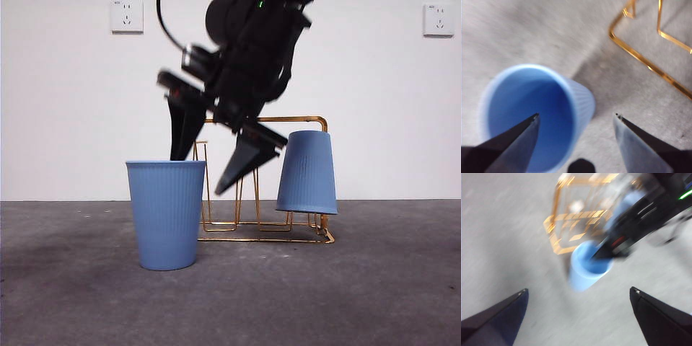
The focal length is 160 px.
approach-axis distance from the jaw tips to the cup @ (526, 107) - 3.8 centimetres
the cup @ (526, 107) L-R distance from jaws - left 5.6 centimetres
